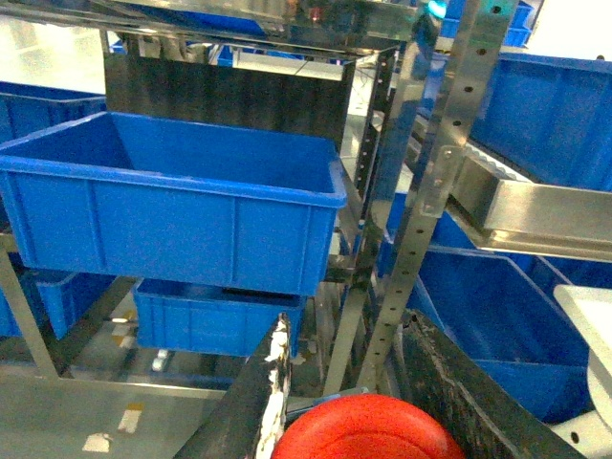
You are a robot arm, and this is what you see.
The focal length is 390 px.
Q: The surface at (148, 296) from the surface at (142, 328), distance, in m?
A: It comes to 0.097 m.
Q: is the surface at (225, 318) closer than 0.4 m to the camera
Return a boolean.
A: False
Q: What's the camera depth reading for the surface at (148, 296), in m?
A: Estimated at 0.894 m.
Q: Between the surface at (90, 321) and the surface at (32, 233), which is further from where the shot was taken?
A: Looks like the surface at (90, 321).
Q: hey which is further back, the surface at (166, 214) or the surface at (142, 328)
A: The surface at (142, 328) lies farther out.
